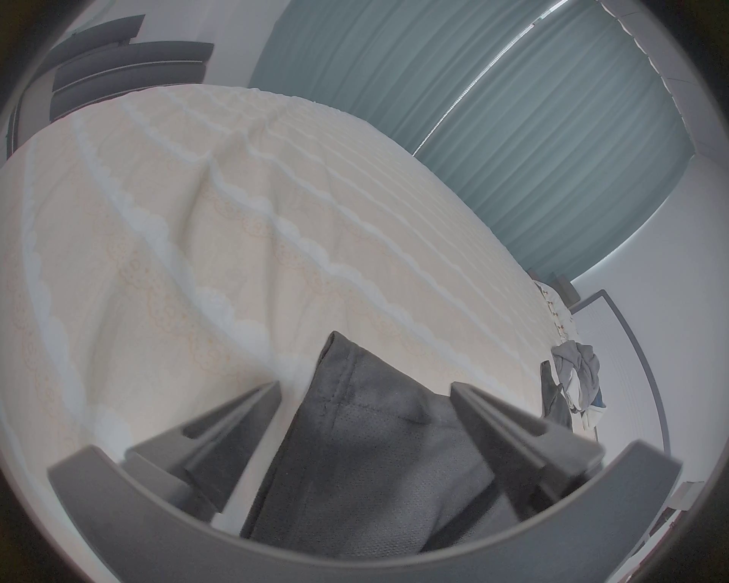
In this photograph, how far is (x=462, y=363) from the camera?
17.1cm

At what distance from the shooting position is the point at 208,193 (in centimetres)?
11.3

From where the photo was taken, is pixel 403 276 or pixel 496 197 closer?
pixel 403 276

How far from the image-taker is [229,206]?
11.9cm

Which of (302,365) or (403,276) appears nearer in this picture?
(302,365)

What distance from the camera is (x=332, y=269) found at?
141 millimetres

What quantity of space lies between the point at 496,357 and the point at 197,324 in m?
0.293

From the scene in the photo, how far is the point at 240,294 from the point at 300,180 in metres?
0.148

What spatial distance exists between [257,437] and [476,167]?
5.045 feet

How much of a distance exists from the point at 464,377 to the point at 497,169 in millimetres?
1451

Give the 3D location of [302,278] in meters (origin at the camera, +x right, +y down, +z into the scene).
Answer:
(-0.039, -0.008, 0.124)

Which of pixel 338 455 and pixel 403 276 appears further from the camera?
pixel 403 276

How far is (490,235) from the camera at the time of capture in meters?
0.785

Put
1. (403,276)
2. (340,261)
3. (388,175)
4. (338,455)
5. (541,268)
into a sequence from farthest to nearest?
(541,268) > (388,175) > (403,276) > (340,261) > (338,455)

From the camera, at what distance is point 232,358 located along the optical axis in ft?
0.256

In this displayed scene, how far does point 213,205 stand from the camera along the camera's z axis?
0.367 feet

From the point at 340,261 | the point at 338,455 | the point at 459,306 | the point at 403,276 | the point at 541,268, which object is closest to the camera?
the point at 338,455

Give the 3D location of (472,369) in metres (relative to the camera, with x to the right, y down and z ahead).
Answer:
(0.111, 0.079, 0.175)

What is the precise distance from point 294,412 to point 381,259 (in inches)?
5.63

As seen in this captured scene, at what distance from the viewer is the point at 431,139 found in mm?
1034

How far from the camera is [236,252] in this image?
10.5cm

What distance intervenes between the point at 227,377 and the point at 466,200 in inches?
60.86

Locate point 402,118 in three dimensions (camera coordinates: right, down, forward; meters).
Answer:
(0.253, -1.115, 1.007)
